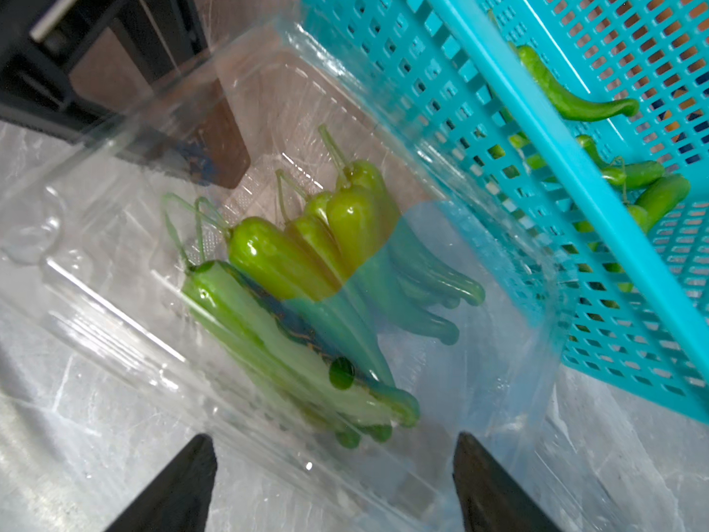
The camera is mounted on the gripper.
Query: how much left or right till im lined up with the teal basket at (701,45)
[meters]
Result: Right 0.259 m
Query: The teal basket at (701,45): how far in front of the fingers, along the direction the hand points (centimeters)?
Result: 21.3 cm
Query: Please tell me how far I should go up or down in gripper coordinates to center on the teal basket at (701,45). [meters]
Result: Up 0.112 m
